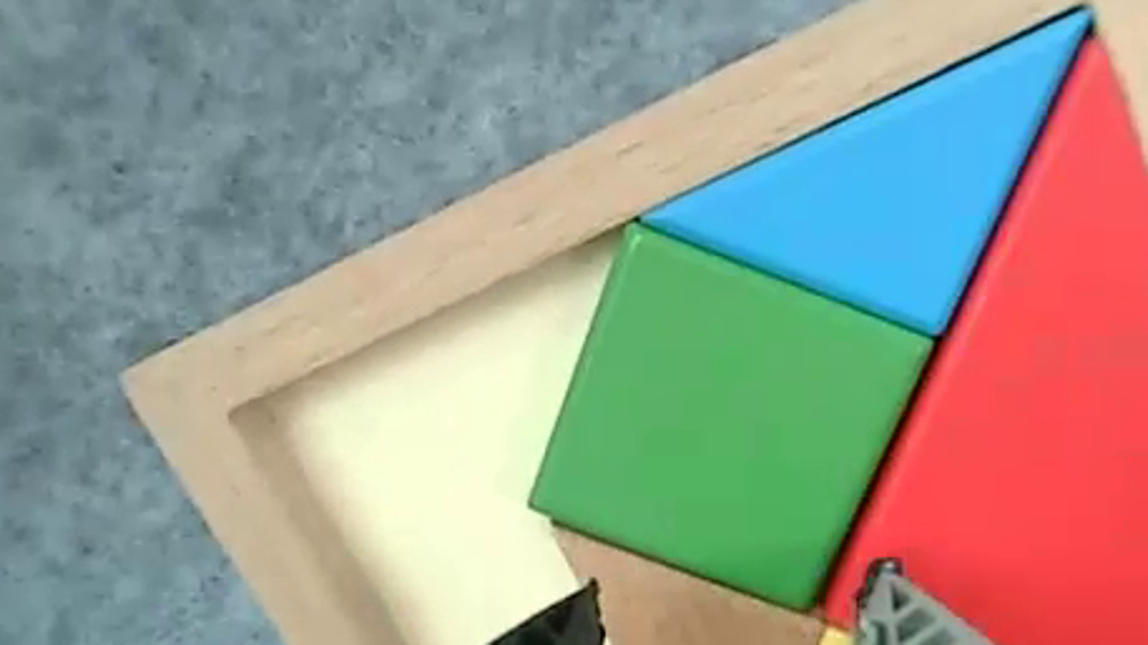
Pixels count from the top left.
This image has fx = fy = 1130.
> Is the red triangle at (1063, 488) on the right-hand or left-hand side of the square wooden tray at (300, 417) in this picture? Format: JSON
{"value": "right"}
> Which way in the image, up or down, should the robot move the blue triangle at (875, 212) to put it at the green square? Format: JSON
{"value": "down"}
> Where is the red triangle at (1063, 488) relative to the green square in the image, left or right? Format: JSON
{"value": "right"}
